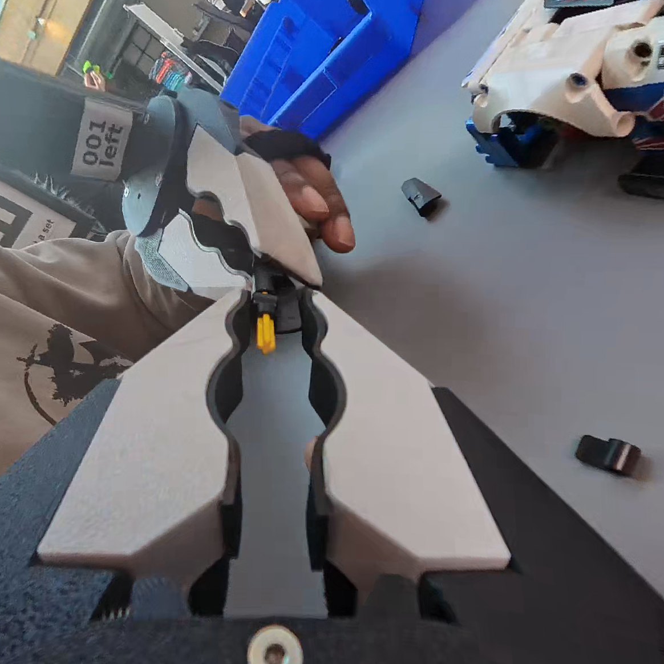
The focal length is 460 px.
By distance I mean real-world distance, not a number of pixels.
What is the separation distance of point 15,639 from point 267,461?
0.216 m

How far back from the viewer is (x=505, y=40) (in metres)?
0.205

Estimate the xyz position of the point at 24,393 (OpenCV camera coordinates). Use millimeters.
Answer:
(-230, 45, 312)

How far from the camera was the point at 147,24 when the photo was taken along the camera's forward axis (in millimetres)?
4019

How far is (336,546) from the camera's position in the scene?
7.4 centimetres

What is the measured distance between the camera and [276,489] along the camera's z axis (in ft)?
0.796

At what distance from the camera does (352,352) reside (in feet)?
0.346

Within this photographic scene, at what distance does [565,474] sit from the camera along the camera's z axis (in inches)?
5.71

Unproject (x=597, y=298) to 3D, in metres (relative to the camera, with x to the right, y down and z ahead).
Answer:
(0.086, -0.011, 0.167)

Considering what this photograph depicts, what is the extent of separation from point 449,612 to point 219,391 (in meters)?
0.056

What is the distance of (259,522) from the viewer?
239mm

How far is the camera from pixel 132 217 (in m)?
0.241

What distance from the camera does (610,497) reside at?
0.134 meters

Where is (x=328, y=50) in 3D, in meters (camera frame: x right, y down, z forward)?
(-0.014, -0.396, 0.654)
